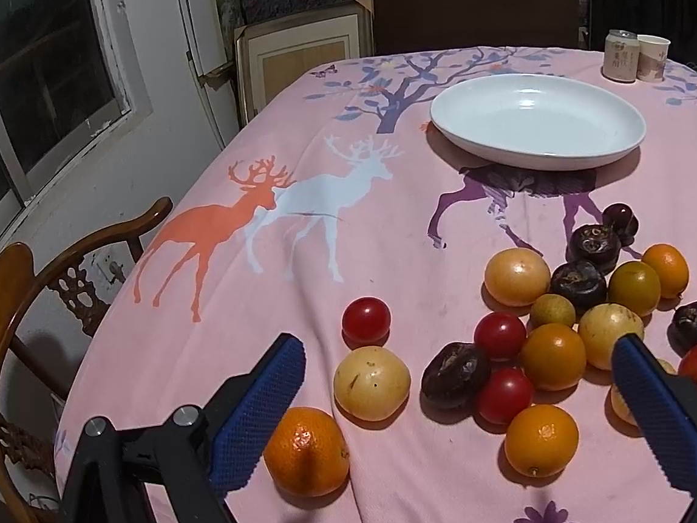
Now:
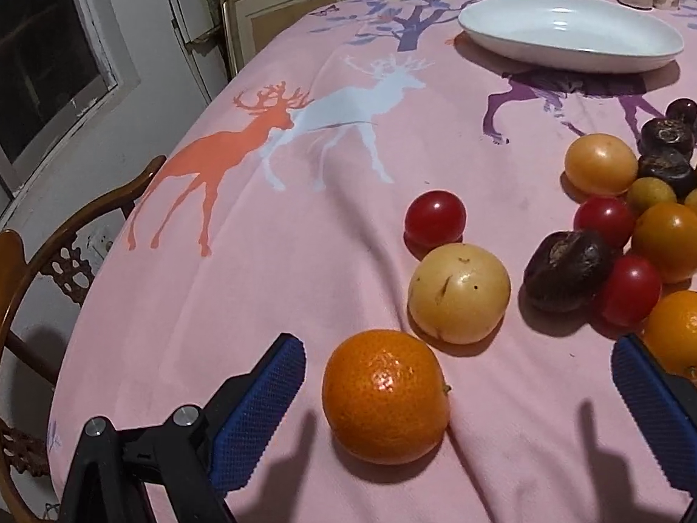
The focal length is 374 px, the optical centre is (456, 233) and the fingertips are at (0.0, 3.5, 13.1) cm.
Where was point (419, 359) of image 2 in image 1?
[324, 432]
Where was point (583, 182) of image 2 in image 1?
[497, 293]
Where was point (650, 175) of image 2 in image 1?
[555, 291]
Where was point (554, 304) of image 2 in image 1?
[438, 402]
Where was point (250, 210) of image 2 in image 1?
[233, 287]
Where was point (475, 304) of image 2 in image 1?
[374, 397]
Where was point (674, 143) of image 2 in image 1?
[594, 254]
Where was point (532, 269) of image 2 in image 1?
[428, 371]
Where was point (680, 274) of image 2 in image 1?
[562, 384]
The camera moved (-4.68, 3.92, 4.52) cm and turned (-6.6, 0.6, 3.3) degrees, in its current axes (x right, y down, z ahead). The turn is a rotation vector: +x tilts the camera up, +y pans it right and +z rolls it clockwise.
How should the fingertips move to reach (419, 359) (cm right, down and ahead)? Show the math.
Match in image 1: (324, 432)
Lens distortion: too large to triangulate
Estimated depth ≈ 11.1 cm
Right of the camera ≈ -1.1 cm
Down from the camera ≈ 3.9 cm
From the fingertips = (right, down, depth) - fingertips = (-1.1, 3.9, 11.1) - (0.0, 3.5, 13.1) = (-1.1, 0.4, -2.0) cm
If I closed now, would that point be between the fingertips? yes
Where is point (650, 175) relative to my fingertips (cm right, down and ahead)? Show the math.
Match in image 1: (555, 291)
Lens distortion: too large to triangulate
Estimated depth ≈ 19.3 cm
Right of the camera ≈ 11.2 cm
Down from the camera ≈ -3.4 cm
From the fingertips = (right, down, depth) - fingertips = (11.2, -3.4, 19.3) - (0.0, 3.5, 13.1) = (11.2, -6.9, 6.2) cm
If I closed now, would that point be between the fingertips? no
